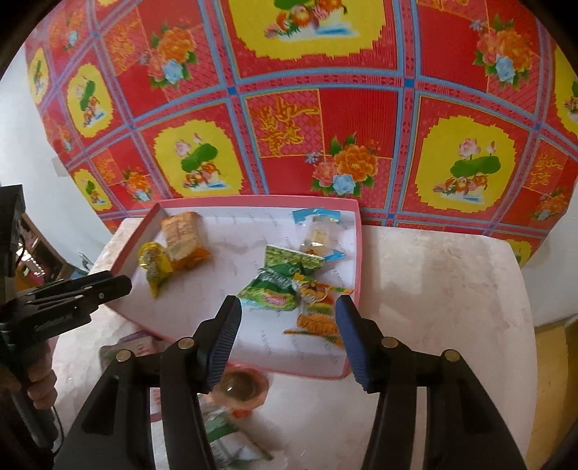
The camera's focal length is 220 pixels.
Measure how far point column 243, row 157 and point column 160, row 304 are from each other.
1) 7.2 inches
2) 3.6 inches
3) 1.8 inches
1
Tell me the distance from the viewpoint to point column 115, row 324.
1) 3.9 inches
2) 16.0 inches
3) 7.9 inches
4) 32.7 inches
3
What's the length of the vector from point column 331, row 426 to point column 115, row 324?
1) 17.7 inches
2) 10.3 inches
2
